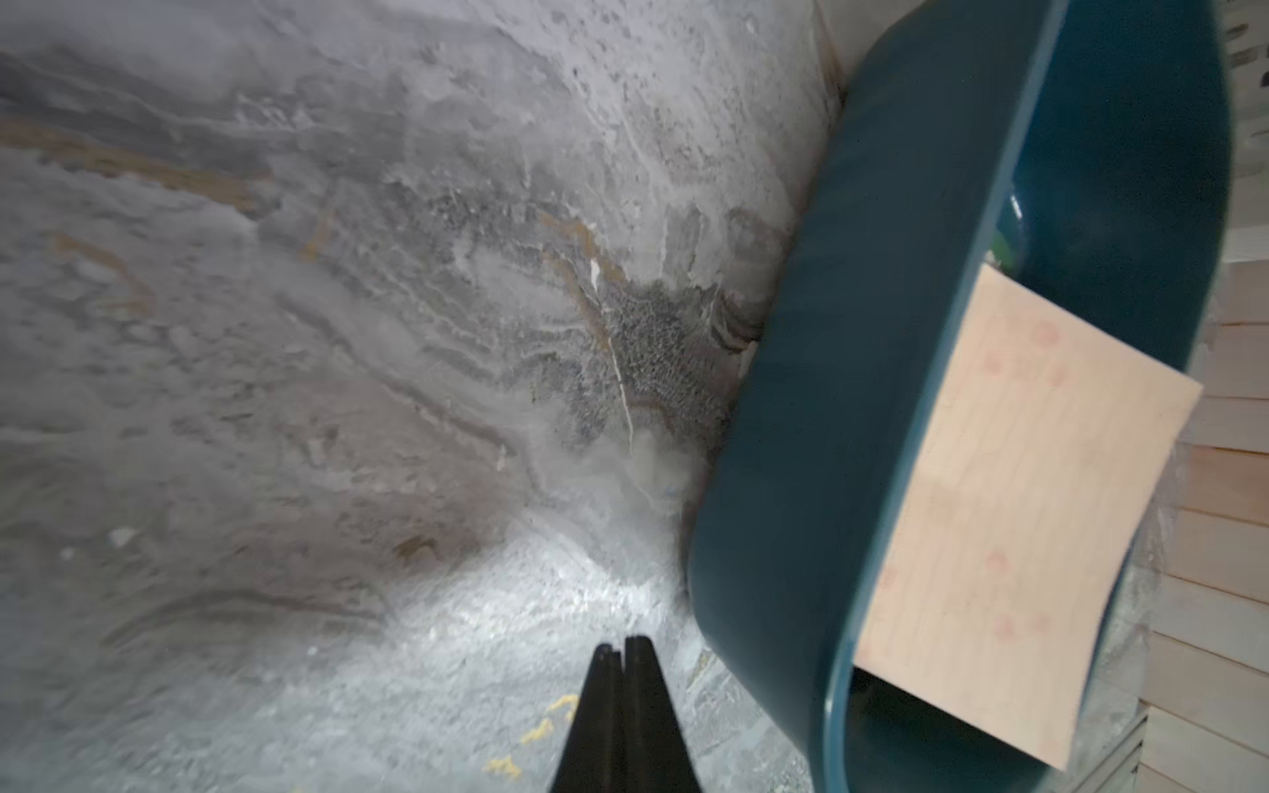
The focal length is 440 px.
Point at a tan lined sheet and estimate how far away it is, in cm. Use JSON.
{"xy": [1059, 414], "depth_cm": 15.1}
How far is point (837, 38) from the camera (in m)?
0.15
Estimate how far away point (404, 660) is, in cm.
10.9
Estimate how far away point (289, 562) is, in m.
0.10
